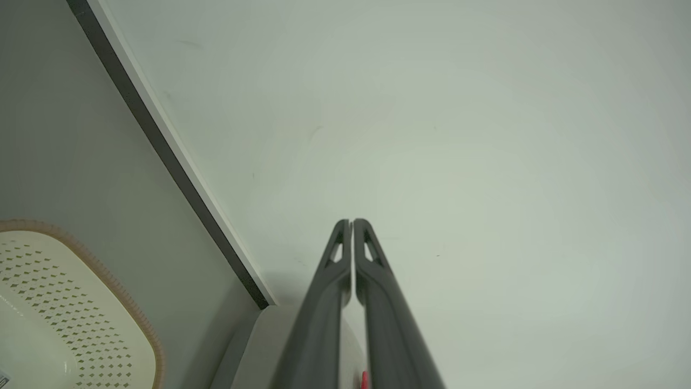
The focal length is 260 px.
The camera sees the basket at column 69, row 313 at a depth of 33.5 centimetres.
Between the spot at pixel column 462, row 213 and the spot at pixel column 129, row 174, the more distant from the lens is the spot at pixel column 462, row 213.
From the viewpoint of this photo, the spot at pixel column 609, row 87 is 46.7 centimetres away.
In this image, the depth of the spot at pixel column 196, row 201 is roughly 67.8 centimetres.
